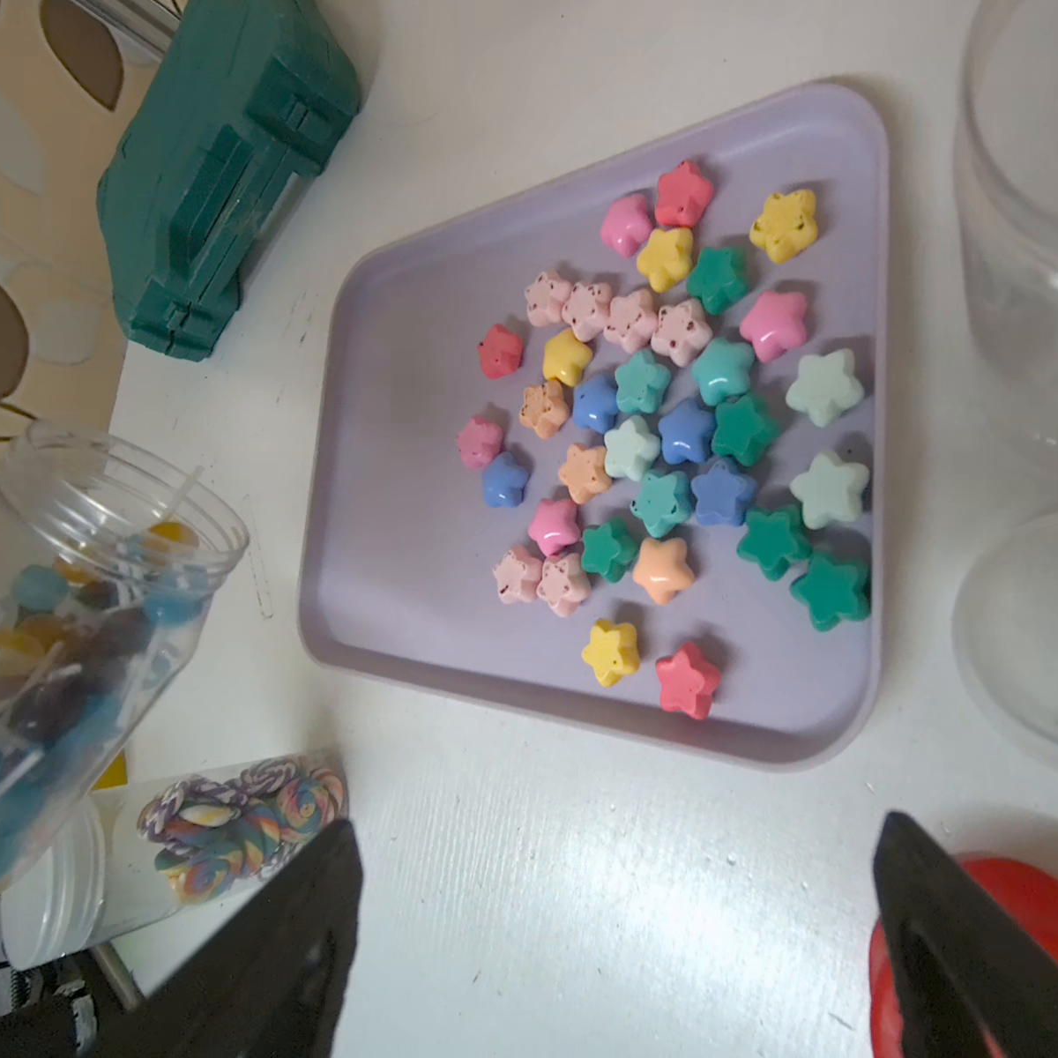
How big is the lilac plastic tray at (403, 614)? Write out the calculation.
Real span ≈ 22.3 cm
Edges: (589, 725), (597, 165)
Span in pixels = √((597 − 589)² + (725 − 165)²) = 560 px
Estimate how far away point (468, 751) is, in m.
0.272
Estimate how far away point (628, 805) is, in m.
0.227
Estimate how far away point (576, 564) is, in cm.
23.9
